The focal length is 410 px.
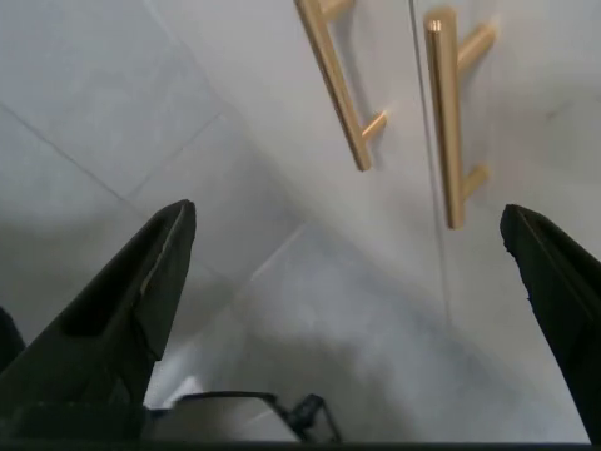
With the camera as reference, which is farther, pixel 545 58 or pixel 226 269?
pixel 226 269

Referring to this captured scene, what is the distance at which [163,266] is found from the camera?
97 mm

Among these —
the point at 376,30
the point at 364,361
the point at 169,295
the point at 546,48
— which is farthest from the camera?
the point at 364,361

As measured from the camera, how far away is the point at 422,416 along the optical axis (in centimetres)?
68.8

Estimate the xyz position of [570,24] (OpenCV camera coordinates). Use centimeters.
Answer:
(9.7, -7.2, 14.0)

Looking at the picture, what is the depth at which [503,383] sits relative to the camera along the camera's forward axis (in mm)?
664

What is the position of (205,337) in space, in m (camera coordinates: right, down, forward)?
(-0.212, 0.253, 0.934)

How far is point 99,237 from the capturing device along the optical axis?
0.67 m

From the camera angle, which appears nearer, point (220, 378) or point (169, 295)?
point (169, 295)

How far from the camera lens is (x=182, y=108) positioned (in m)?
0.62

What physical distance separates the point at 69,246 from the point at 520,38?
672 mm

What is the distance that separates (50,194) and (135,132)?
145 millimetres

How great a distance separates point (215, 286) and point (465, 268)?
0.62 meters

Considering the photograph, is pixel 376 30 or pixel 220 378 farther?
pixel 220 378

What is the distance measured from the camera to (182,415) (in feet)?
2.04

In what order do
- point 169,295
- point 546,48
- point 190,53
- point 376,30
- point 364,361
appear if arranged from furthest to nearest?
point 364,361 → point 190,53 → point 376,30 → point 546,48 → point 169,295

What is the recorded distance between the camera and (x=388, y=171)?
34.8 cm

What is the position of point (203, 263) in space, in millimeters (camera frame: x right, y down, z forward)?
(-195, 77, 839)

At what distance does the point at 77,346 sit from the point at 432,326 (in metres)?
0.75

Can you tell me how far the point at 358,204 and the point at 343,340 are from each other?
402 millimetres

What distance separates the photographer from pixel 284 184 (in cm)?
77.6

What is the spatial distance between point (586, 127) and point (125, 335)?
190 millimetres

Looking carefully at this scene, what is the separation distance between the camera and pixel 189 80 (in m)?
0.60
